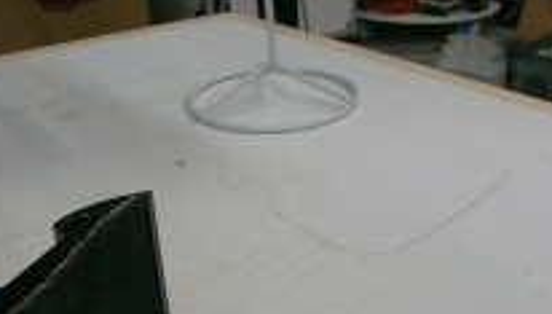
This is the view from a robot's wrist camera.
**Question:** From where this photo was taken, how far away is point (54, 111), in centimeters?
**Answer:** about 48.3 cm

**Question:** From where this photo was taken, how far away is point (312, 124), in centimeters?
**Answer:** about 42.7 cm

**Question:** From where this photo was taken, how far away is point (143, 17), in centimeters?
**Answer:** about 193.4 cm

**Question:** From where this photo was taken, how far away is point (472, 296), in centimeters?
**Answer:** about 24.8 cm

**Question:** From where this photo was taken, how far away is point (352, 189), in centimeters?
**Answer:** about 34.5 cm

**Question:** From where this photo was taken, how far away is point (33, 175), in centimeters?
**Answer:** about 38.5 cm

